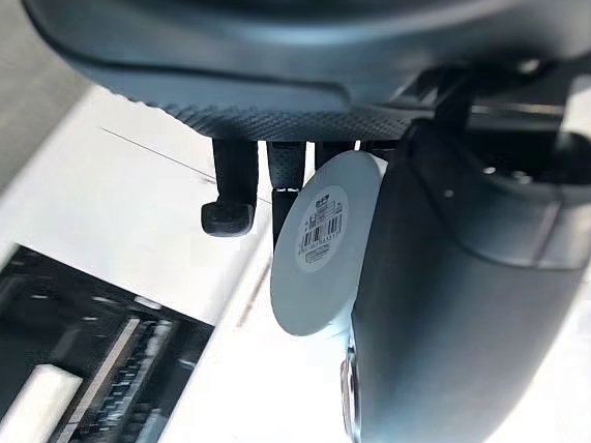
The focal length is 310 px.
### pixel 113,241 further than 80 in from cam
no

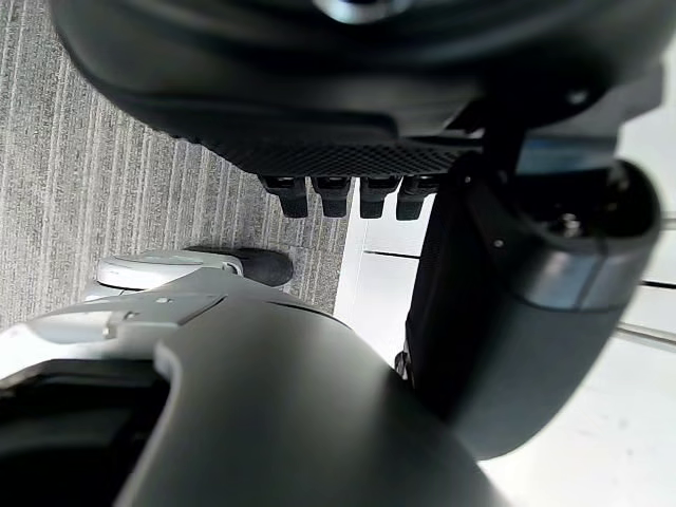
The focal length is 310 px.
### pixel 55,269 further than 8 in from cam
yes

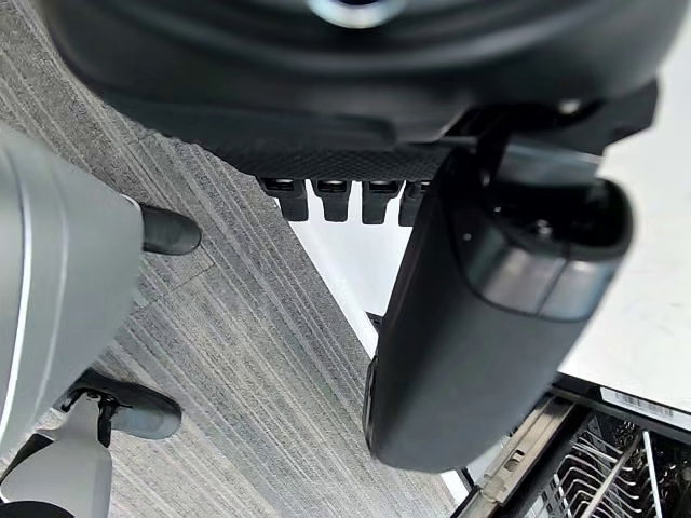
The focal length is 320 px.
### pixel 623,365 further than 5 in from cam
yes

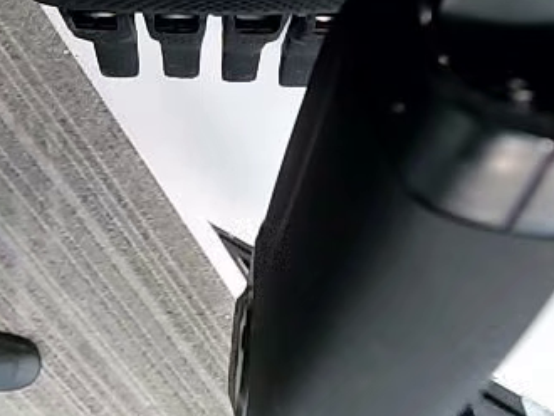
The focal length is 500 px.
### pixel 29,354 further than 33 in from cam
no

